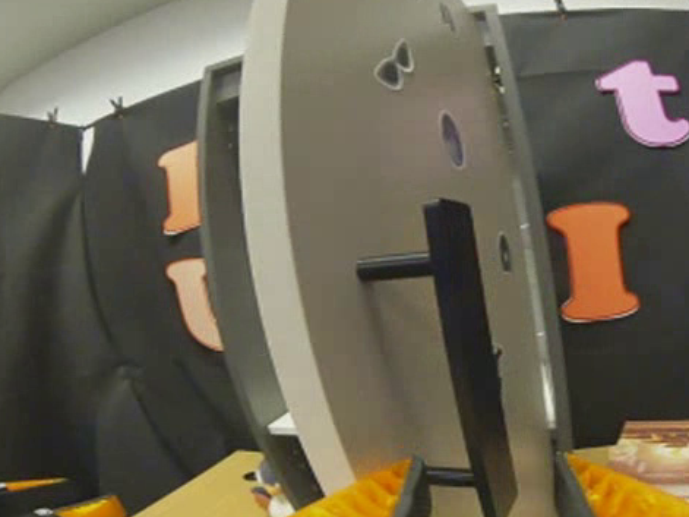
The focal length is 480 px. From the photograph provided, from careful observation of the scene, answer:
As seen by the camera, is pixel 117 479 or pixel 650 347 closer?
pixel 650 347

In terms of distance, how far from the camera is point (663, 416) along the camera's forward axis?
73.6 centimetres

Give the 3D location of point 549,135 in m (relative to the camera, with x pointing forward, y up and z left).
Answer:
(0.871, 0.301, -0.412)

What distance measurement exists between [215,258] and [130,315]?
0.76 m

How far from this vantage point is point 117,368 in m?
1.14

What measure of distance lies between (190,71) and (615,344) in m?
1.62

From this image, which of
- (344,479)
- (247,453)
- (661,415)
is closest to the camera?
(344,479)

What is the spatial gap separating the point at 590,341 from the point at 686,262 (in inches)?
10.88

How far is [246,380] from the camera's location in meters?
0.60

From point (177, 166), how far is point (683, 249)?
123.1cm

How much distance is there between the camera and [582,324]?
82.6cm

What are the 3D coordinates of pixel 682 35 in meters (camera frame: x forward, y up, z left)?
(0.746, 0.619, -0.723)

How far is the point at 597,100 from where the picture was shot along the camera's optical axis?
832 millimetres

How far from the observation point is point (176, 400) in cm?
116.7

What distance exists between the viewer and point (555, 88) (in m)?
0.87

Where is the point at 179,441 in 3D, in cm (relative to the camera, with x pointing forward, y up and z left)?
(115.5, -55.1, 49.6)

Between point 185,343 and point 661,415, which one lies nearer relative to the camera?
point 661,415

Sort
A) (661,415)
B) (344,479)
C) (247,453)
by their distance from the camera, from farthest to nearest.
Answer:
(247,453) > (661,415) > (344,479)

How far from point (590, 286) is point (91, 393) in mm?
1291

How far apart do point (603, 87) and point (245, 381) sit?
94.1 cm

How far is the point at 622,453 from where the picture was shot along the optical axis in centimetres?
58.2

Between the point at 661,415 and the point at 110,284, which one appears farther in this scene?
the point at 110,284

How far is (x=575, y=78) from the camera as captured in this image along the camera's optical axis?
85.4 centimetres
